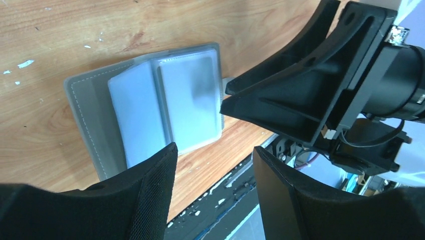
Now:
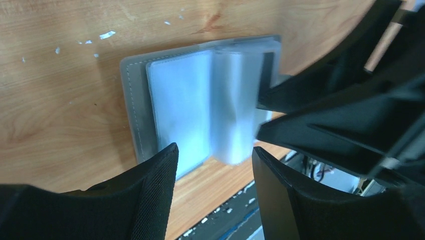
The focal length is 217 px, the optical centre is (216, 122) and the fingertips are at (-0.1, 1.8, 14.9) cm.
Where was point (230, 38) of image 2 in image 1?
[161, 51]
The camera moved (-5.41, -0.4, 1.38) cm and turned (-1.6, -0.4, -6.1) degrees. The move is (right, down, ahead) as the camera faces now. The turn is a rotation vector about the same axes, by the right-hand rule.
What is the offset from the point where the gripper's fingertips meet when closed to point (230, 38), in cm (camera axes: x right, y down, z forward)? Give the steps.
Same point in image 1: (161, 51)
Lens distortion: small
Without the rotation = (161, 51) rotated by (1.6, 0.4, 6.1) degrees = (170, 39)
Disparity in x = 170 − 230 = -60 px
Pixels from centre = 170 − 216 = -46 px
Depth = (focal length × move right − pixels from centre × move ahead) ÷ disparity = (217 × (-5.41) − (-46) × 1.38) ÷ (-60) = (-1173.97 − (-63.48)) ÷ (-60) = -1110.49 ÷ (-60) = 18.5 cm
Right of the camera = (x − centre x) × depth ÷ focal length = (230 − 216) × 18.5 ÷ 217 = 1.2 cm
Down from the camera = (y − centre y) × depth ÷ focal length = (38 − 122) × 18.5 ÷ 217 = -7.2 cm
From the fingertips = (right, down, depth) − fingertips = (1.2, -7.2, 18.5) − (-0.1, 1.8, 14.9) = (1.3, -9.0, 3.6) cm
Between the fingers? no
